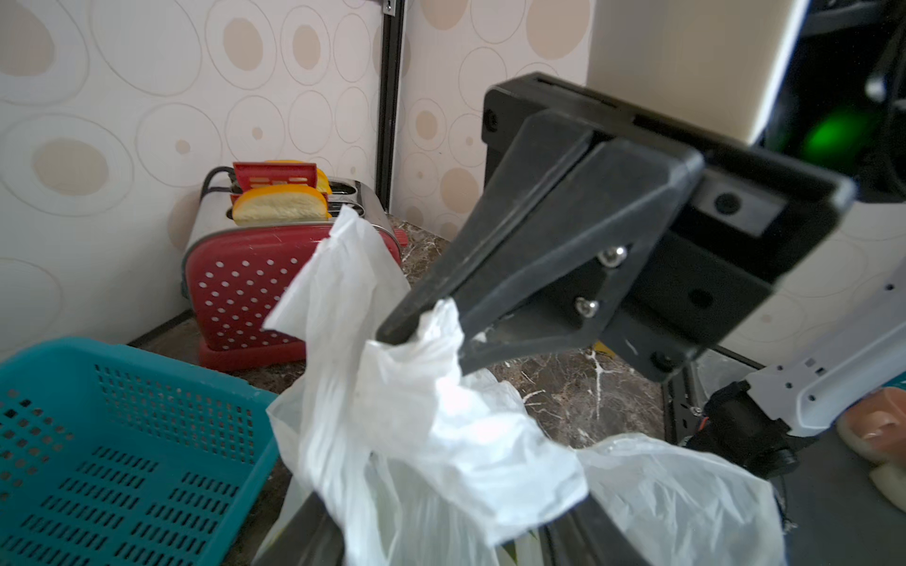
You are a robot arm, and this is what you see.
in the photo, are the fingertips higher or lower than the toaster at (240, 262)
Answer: Lower.
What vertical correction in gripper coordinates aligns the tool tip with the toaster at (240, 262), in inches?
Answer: Down: 1.9 in.
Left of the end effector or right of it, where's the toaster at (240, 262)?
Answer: Left.
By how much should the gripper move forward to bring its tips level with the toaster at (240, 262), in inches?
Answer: 10.1 in.
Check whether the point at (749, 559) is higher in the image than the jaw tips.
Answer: No.
